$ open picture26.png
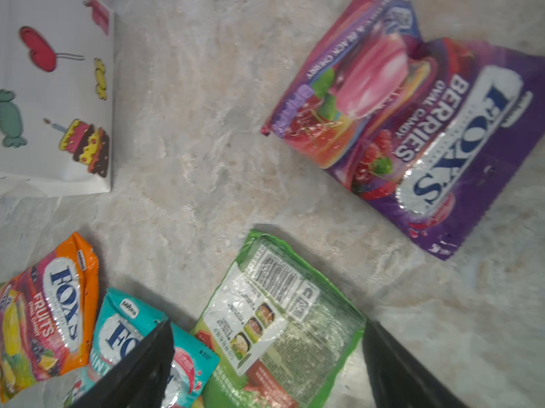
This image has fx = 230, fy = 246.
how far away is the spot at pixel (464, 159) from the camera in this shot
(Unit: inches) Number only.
5.9
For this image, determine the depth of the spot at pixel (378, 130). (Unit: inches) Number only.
5.8
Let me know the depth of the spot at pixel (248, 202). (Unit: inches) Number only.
8.4
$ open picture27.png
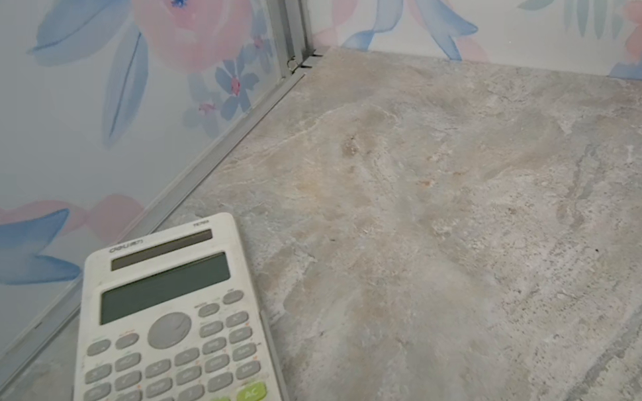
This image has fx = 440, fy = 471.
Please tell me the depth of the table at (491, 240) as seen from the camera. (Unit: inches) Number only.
10.1
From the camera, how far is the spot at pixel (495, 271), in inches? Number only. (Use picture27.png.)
9.4
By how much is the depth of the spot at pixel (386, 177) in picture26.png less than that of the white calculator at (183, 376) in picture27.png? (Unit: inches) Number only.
2.2
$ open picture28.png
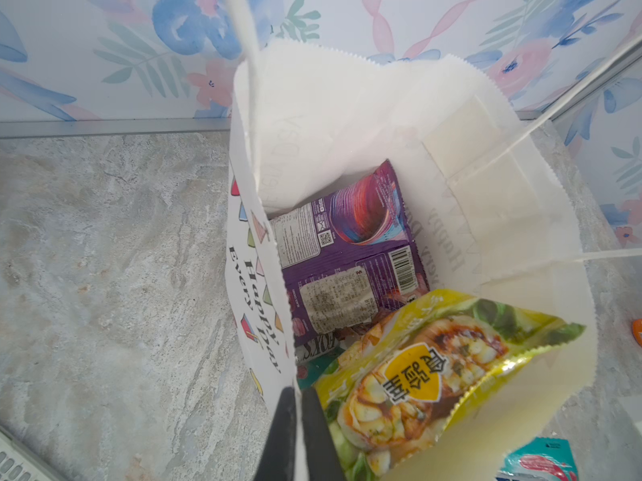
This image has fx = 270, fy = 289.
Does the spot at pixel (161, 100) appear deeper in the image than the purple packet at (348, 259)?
yes
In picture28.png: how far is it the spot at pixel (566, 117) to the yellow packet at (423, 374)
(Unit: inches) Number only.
34.4
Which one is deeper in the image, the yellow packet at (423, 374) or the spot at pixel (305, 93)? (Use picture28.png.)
spot at pixel (305, 93)
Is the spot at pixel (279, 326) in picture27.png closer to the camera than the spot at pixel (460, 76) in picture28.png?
no
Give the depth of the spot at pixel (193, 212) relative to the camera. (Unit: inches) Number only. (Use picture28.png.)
14.0
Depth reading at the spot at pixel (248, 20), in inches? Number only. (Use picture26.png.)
8.9
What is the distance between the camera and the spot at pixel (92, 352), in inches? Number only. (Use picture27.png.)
9.1
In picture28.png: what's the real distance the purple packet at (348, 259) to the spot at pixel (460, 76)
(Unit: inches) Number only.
5.3
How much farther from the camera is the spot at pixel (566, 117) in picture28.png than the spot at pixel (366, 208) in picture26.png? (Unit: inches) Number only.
20.5
